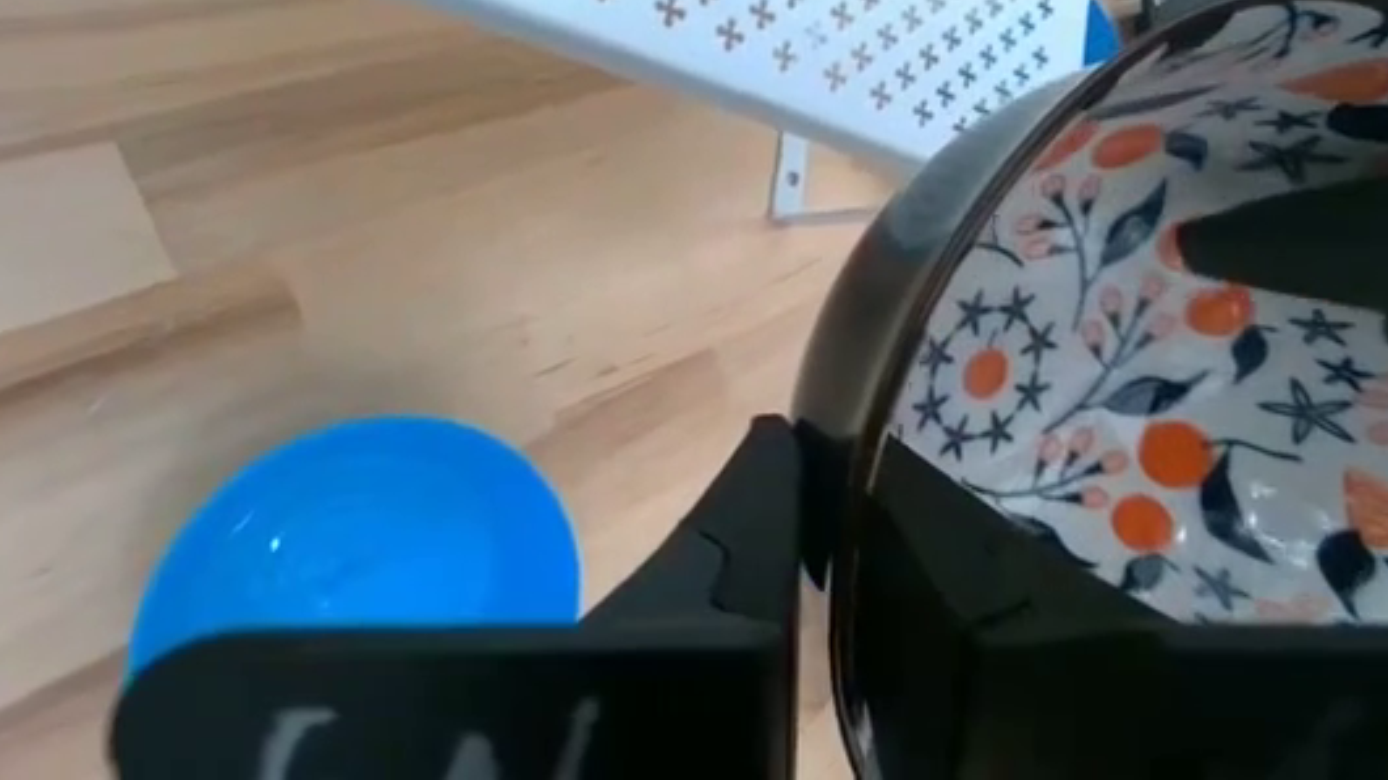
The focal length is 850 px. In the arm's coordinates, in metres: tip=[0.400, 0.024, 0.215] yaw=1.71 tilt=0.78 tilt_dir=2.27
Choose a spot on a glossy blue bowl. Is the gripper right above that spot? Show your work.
Glossy blue bowl: pixel (388, 522)
Where the gripper would land: (358, 394)
Gap right in the picture ≈ 0.008 m
Gap up in the picture ≈ -0.042 m
Picture right, in the arm's axes = (cos(yaw), sin(yaw)) = (cos(1.71), sin(1.71)) = (-0.139, 0.990)
Picture up, in the arm's axes = (-sin(yaw), cos(yaw)) = (-0.990, -0.139)
Move = gap right × picture right + gap up × picture up = 0.008 × (-0.139, 0.990) + (-0.042) × (-0.990, -0.139) = (0.040, 0.014) m
New position = tip + move = (0.400, 0.024) + (0.040, 0.014) = (0.440, 0.038) m
Distance to move = √(0.040² + 0.014²) = 0.042 m
Lined up (within 0.02 m)? 0.042 ≥ 0.02, so no
